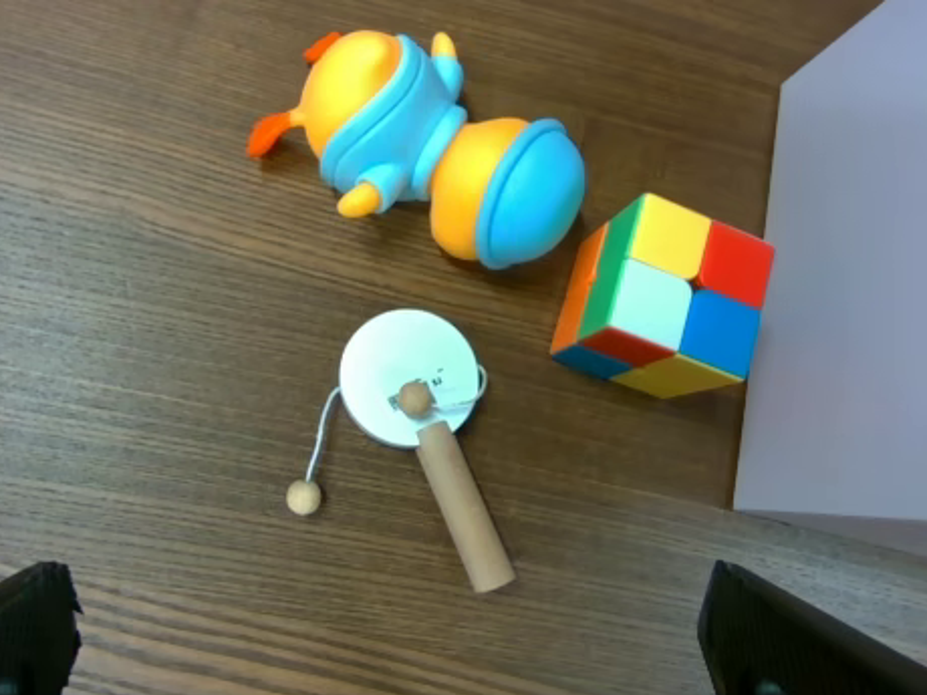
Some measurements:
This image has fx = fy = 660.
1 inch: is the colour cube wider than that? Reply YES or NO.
YES.
